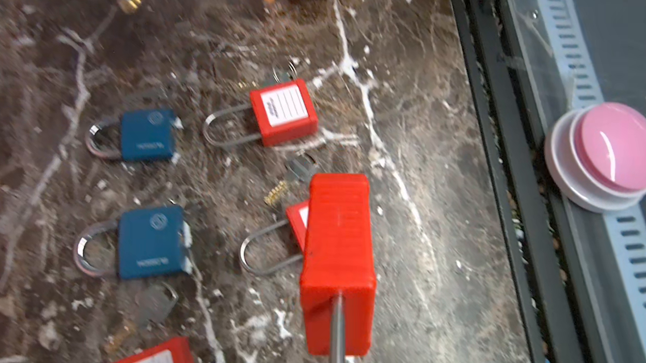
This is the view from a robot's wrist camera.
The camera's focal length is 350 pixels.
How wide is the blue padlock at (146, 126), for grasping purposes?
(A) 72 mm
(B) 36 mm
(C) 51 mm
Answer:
(B)
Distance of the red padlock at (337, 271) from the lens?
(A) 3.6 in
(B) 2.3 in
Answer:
(A)
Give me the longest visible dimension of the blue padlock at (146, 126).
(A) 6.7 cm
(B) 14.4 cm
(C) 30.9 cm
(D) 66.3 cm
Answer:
(A)
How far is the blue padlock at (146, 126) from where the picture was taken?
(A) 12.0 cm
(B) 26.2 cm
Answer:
(B)
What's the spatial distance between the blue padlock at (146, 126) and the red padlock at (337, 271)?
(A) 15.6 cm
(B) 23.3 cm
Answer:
(B)
